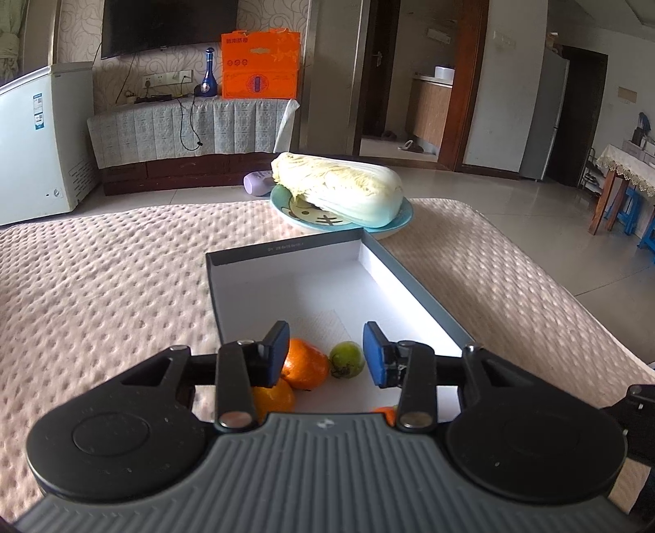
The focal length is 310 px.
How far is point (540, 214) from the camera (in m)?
2.069
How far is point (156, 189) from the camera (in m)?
1.562
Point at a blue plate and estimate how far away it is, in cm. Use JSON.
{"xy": [403, 219], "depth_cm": 40.6}
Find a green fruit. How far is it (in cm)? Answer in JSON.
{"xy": [347, 359], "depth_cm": 21.4}
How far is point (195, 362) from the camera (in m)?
0.090
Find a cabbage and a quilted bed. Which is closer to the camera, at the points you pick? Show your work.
Cabbage: pixel (340, 189), depth ≈ 39.2 cm
Quilted bed: pixel (102, 279), depth ≈ 28.5 cm
Comparison: 28.5 < 39.2
Answer: quilted bed
